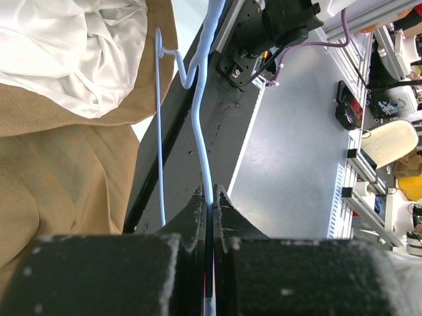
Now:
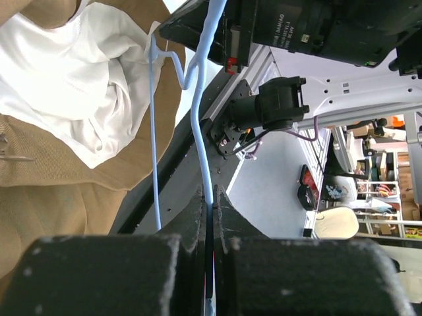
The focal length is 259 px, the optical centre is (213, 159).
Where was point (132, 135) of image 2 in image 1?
[131, 85]
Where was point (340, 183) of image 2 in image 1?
[395, 96]
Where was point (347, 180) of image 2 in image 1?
[403, 90]
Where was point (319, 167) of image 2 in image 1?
[360, 80]
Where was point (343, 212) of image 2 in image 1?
[397, 127]
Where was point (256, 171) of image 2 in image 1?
[281, 97]
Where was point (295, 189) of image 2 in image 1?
[332, 109]
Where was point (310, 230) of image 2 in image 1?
[355, 150]
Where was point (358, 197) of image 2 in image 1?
[419, 108]
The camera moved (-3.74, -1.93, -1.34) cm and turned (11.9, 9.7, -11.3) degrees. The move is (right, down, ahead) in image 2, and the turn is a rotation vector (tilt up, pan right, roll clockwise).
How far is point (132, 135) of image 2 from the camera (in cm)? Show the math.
Same point in image 1: (131, 85)
Lens distortion: small
Corrected for the turn = (131, 85) rotated by (-11.9, -9.7, 11.3) degrees = (96, 118)
Disparity in x = 96 - 132 = -36 px
Pixels from centre = 96 - 213 = -117 px
Depth = (focal length · move right - pixels from centre · move ahead) / disparity = (259 · (-3.74) - (-117) · (-1.34)) / (-36) = (-968.66 - 156.78) / (-36) = -1125.44 / (-36) = 31.3 cm
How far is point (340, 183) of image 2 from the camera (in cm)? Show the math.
Same point in image 1: (395, 96)
Lens distortion: small
Corrected for the turn = (395, 96) rotated by (-11.9, -9.7, 11.3) degrees = (337, 183)
Disparity in x = 337 - 340 = -3 px, too small to triangulate
Estimated depth ≈ 370.4 cm
